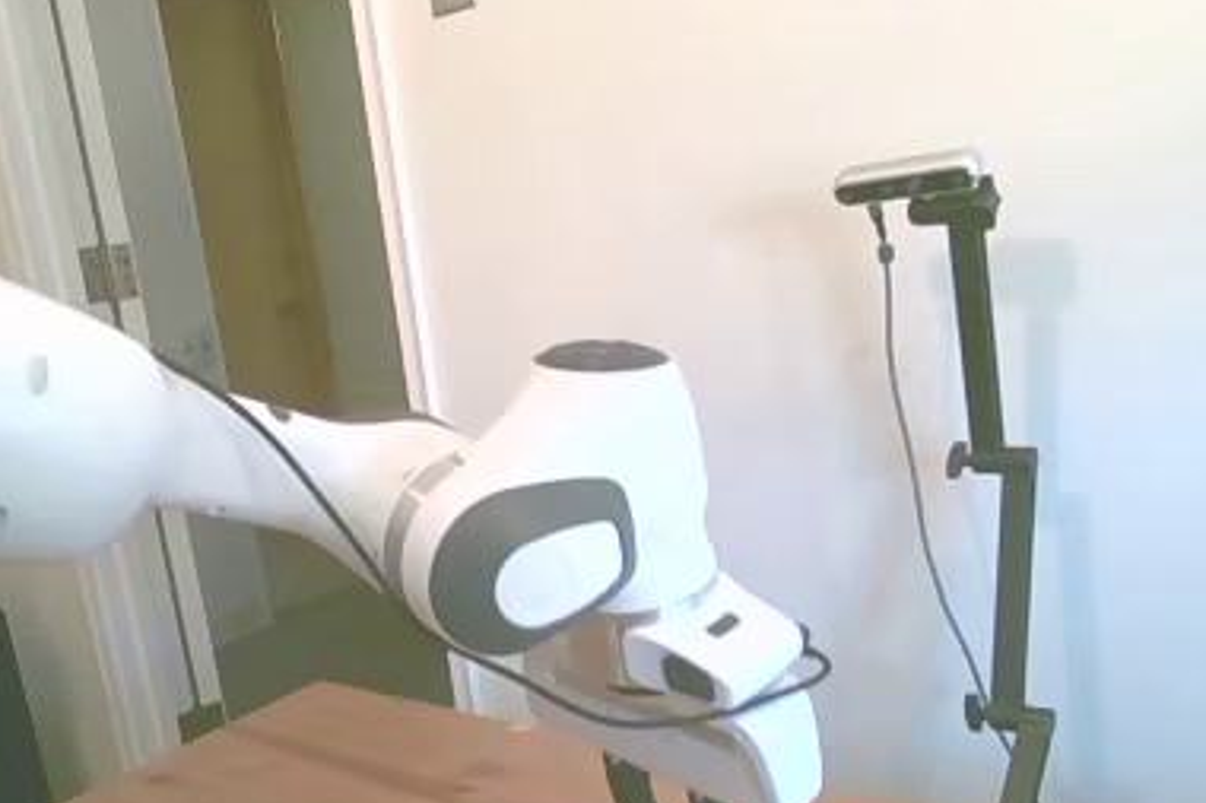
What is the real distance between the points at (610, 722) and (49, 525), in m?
0.371
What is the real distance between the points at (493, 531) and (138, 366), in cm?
17.3
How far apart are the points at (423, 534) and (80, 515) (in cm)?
16.6
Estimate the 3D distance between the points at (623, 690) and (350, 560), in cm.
16.6
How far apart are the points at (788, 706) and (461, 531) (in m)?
0.202
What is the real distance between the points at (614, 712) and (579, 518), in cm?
18.2
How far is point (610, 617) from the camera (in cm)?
64.5
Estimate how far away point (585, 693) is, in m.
0.734
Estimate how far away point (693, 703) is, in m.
0.645
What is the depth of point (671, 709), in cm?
68.3
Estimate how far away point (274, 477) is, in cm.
62.9
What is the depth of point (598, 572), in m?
0.592
